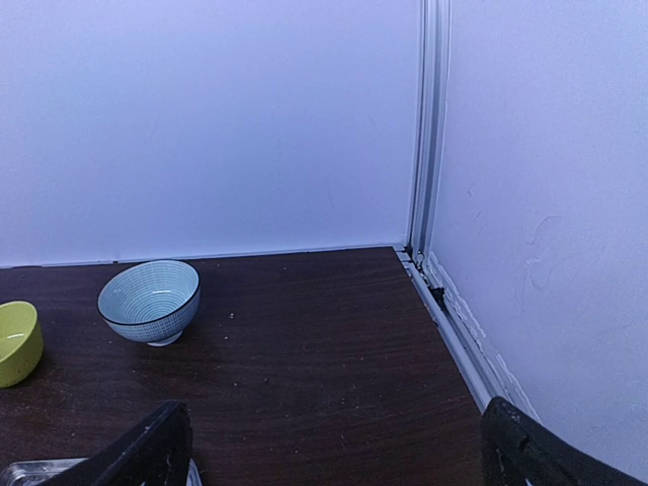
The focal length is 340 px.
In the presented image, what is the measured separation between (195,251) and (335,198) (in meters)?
0.23

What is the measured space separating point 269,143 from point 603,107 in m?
0.38

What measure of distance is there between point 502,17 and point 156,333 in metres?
0.45

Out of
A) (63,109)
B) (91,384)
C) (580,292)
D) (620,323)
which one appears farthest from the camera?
(63,109)

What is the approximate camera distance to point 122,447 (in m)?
0.06

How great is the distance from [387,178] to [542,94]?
0.27m

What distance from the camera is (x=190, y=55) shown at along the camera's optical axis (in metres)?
0.37

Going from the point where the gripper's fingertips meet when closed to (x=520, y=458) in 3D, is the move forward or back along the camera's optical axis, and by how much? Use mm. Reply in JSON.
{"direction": "back", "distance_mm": 27}

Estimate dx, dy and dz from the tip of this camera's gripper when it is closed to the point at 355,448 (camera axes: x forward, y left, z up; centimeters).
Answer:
(13.5, -1.9, -10.2)

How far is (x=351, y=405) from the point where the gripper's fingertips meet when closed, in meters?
0.19

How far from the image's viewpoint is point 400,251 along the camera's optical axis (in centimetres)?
52.3

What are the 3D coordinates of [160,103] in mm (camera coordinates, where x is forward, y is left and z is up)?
(391, 223, 181)

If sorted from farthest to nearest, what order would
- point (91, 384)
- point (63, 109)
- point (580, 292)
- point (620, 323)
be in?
point (63, 109), point (91, 384), point (580, 292), point (620, 323)

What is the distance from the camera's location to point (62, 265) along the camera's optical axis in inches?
17.54

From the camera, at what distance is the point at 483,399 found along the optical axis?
259 mm

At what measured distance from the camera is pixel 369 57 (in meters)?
0.40

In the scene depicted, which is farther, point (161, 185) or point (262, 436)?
point (161, 185)

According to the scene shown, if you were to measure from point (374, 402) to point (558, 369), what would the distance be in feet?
0.54

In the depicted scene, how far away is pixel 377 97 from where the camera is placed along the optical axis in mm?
429

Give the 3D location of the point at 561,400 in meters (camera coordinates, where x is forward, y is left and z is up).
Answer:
(0.226, -0.200, -0.137)

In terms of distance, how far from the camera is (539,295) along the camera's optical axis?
267 mm

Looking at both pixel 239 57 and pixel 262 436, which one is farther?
pixel 239 57

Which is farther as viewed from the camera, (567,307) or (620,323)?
(567,307)

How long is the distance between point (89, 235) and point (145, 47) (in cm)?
30.1

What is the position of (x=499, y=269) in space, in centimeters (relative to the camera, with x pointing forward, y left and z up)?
(33.0, -17.9, -3.0)

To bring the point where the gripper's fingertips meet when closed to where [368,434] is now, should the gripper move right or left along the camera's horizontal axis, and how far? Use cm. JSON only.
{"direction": "right", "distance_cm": 2.9}

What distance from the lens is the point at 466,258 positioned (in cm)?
39.9
